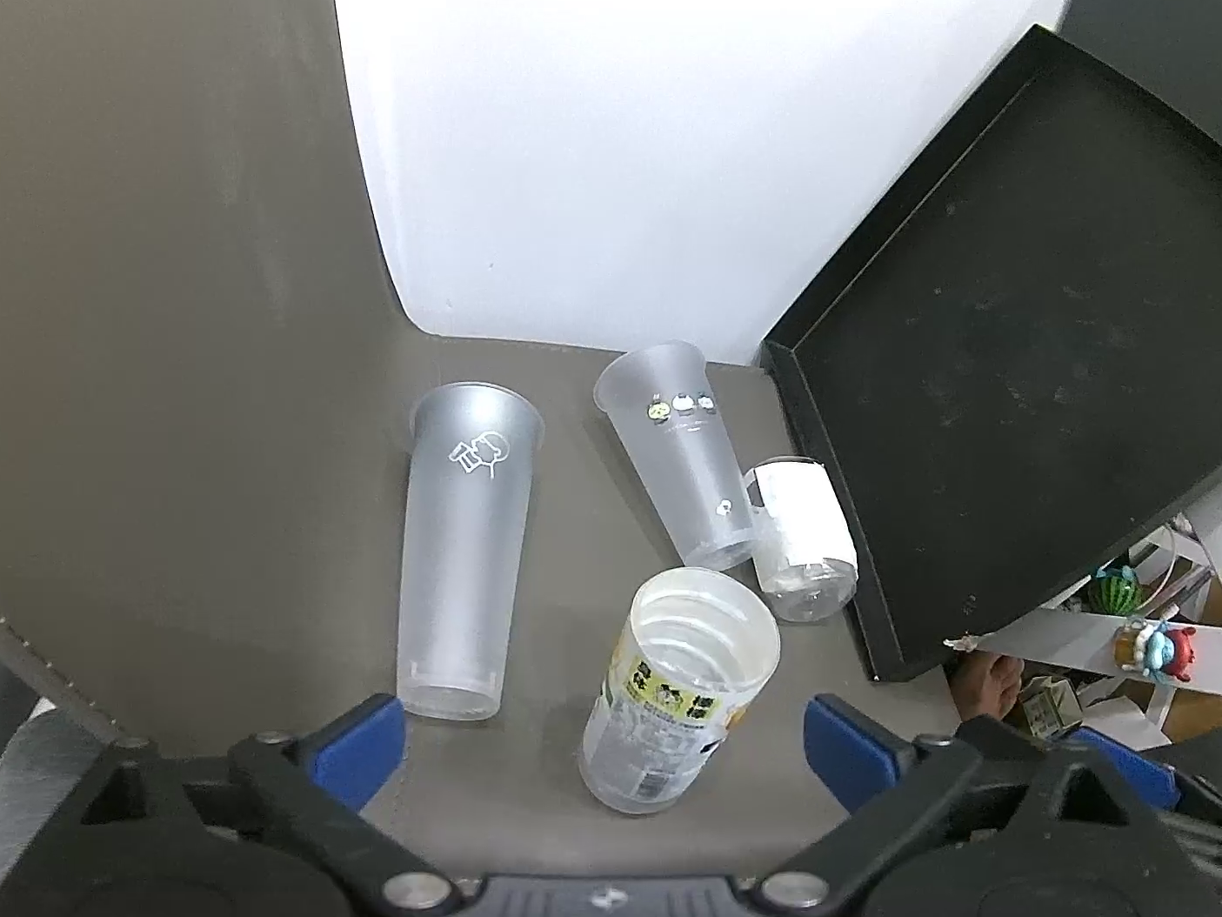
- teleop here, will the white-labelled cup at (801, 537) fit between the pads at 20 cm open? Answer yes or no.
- yes
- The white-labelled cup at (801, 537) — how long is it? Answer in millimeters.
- 119 mm
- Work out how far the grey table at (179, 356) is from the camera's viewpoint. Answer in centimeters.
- 18.8 cm
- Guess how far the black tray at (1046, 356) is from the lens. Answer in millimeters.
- 356 mm
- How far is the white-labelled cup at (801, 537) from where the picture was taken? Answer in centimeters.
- 40.9 cm
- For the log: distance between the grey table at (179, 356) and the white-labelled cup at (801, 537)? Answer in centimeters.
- 36.2 cm
